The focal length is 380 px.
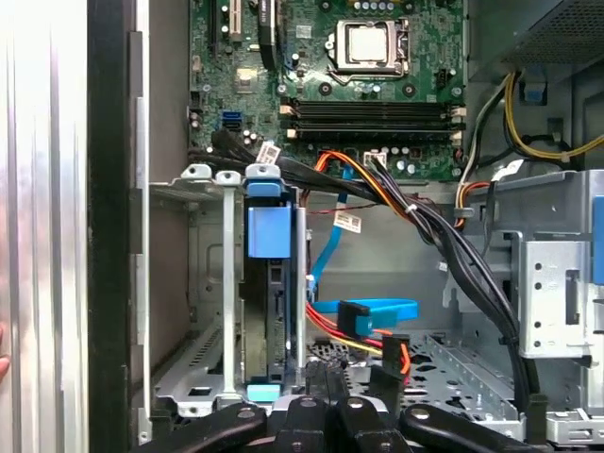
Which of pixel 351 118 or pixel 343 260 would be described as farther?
pixel 343 260

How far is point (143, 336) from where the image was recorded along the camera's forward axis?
182 mm

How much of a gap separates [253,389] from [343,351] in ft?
0.468

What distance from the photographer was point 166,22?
277mm

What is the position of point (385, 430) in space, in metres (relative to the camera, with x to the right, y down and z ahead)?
(0.022, 0.051, 0.095)

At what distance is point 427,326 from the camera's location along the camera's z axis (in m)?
0.355

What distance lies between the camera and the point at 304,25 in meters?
0.331

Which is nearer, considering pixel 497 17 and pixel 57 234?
pixel 497 17

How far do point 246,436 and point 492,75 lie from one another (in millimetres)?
353

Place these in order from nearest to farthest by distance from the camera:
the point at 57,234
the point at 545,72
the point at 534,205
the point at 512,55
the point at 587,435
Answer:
1. the point at 587,435
2. the point at 534,205
3. the point at 512,55
4. the point at 545,72
5. the point at 57,234

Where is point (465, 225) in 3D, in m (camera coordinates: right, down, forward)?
(0.140, -0.006, 0.316)

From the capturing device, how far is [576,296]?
0.628 feet

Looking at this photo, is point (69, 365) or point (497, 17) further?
point (69, 365)

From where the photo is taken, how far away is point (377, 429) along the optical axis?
9.6 centimetres

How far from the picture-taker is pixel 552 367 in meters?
0.218

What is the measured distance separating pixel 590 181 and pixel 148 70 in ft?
0.761

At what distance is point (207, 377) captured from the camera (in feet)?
0.726

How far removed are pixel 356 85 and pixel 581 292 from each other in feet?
0.770

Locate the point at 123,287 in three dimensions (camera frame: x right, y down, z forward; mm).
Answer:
(-84, 26, 175)

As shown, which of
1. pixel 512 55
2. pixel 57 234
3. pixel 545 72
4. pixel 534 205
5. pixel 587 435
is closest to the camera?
pixel 587 435

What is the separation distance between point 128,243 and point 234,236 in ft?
0.168

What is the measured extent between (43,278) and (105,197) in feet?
0.775

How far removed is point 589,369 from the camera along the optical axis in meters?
0.193
